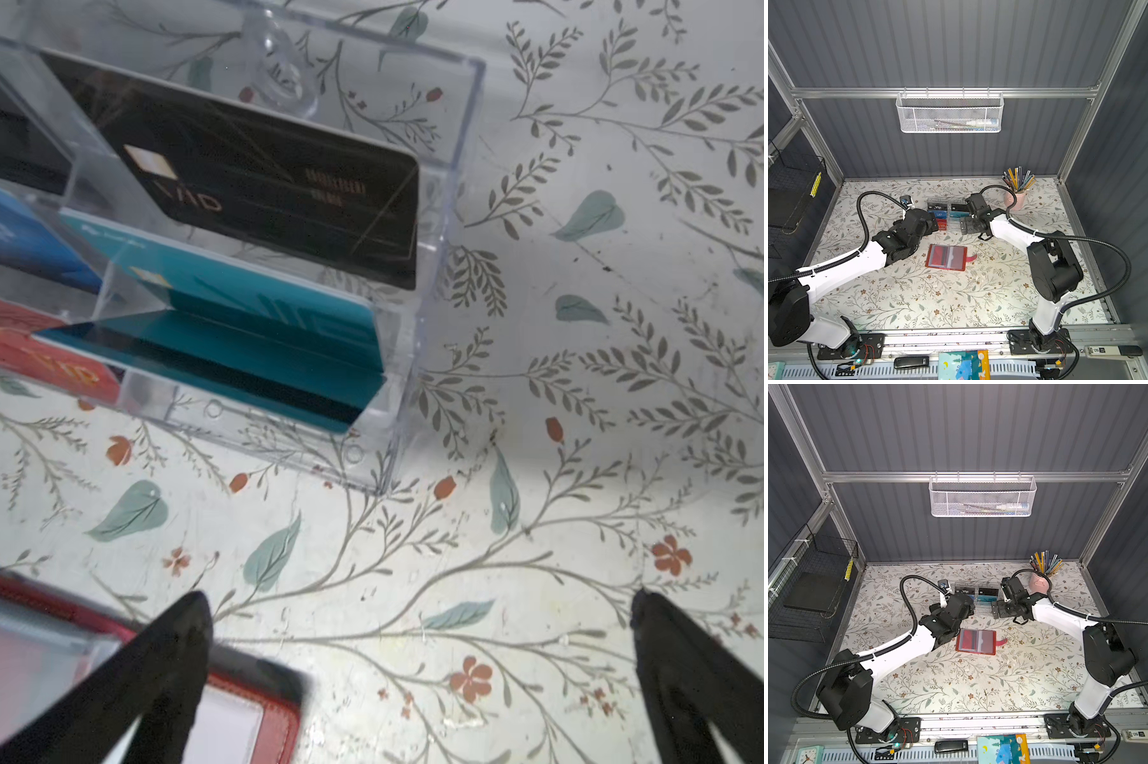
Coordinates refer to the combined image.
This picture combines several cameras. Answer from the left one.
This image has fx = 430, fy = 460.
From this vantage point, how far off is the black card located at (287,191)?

The black card located at (287,191) is at a depth of 4 in.

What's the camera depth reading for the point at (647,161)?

The point at (647,161) is at a depth of 7 in.

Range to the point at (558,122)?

From the viewpoint of this photo, the point at (558,122) is 7 in away.

